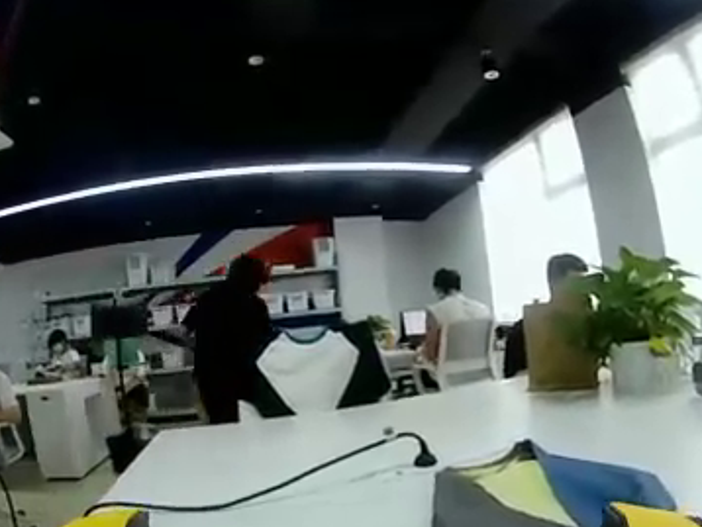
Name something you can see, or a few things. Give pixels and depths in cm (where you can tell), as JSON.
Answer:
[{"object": "potted plant", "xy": [638, 308], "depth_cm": 81.4}, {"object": "garment", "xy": [534, 524], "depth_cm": 33.2}, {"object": "black cable", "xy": [269, 490]}]

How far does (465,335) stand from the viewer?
8.949 feet

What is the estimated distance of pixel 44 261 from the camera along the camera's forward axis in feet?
15.220

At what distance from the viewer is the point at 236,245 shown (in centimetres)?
549.3

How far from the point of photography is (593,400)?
81.2cm

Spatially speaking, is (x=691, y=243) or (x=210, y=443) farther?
(x=691, y=243)

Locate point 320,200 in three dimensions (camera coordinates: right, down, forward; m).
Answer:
(-0.404, -0.836, 5.425)

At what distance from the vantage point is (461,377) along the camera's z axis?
2.728 m

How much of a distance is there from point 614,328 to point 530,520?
69.2 centimetres

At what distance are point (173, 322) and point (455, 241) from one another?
12.419 feet

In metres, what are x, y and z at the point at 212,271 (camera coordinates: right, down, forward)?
(-1.862, 0.063, 5.360)

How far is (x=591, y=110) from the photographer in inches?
108.34

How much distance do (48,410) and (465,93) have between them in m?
4.156

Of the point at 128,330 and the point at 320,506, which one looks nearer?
the point at 320,506

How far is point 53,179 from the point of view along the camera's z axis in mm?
3345

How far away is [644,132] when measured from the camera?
7.507 feet

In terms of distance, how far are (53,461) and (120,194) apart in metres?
3.064
